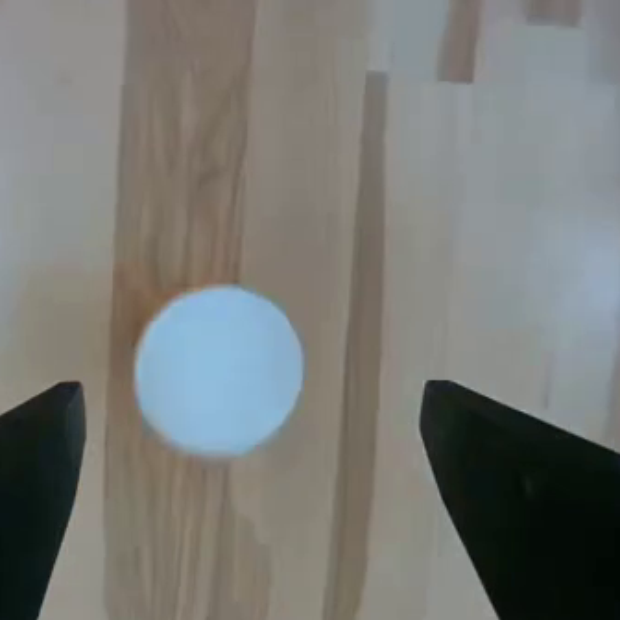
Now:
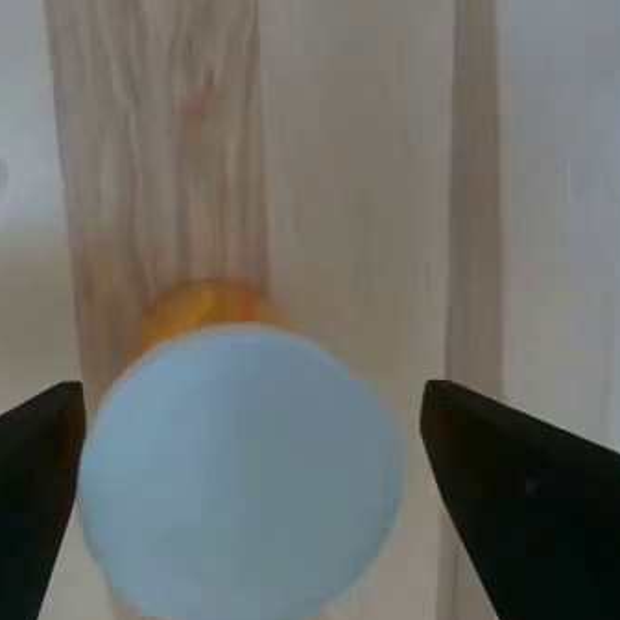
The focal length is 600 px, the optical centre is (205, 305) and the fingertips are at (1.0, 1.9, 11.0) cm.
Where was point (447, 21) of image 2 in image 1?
[356, 148]
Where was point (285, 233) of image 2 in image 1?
[251, 259]
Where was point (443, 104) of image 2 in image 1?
[352, 196]
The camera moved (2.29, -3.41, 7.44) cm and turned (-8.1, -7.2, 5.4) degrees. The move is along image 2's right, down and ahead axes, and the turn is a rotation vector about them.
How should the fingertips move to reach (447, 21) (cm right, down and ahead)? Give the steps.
Match in image 1: (356, 148)
Lens distortion: small, but there's too little parallax to triangulate reliably
Depth by eye: about 13.4 cm
Right of the camera = (x - centre x) * depth / focal length = (447 - 205) * 13.4 / 600 = 5.4 cm
Down from the camera = (y - centre y) * depth / focal length = (21 - 305) * 13.4 / 600 = -6.3 cm
Offset = (right, down, depth) - fingertips = (5.4, -6.3, 13.4) - (1.0, 1.9, 11.0) = (4.4, -8.2, 2.4) cm
Between the fingers? no
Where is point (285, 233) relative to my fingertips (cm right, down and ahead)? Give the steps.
Match in image 1: (251, 259)
Lens distortion: small
With the camera's turn undone = (251, 259) rotated by (8.1, 7.2, -5.4) degrees = (321, 163)
Parallax in y = 163 - 233 = -70 px
Pixels from centre = 163 - 305 = -142 px
Depth = (focal length * move down - pixels from centre * move ahead) / parallax = (600 * (-3.41) - (-142) * 7.44) / (-70) = (-2046 - (-1056.48)) / (-70) = -989.52 / (-70) = 14.1 cm
Right of the camera = (x - centre x) * depth / focal length = (285 - 205) * 14.1 / 600 = 1.9 cm
Down from the camera = (y - centre y) * depth / focal length = (233 - 305) * 14.1 / 600 = -1.7 cm
Offset = (right, down, depth) - fingertips = (1.9, -1.7, 14.1) - (1.0, 1.9, 11.0) = (0.9, -3.6, 3.1) cm
Between the fingers? no
